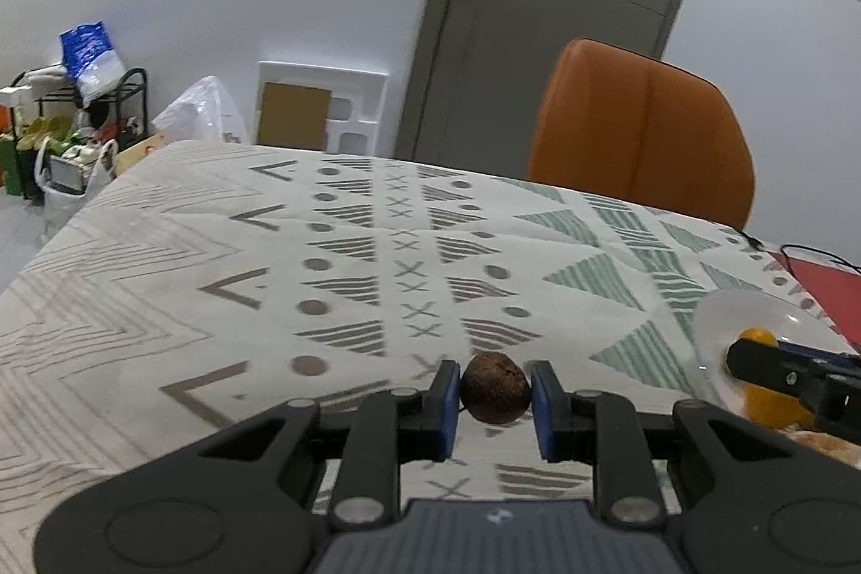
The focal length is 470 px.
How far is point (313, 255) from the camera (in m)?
0.30
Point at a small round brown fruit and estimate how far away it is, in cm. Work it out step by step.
Pixel: (493, 384)
Edges: (495, 352), (495, 424)
Apparent span = 424 - 352 = 72 px
True span ≈ 2.2 cm
Depth = focal length * true span / apparent span = 470 * 2.2 / 72 = 14.4 cm
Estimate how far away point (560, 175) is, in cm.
67.3
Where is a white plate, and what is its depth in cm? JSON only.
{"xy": [725, 313], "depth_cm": 32.2}
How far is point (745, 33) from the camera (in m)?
1.19
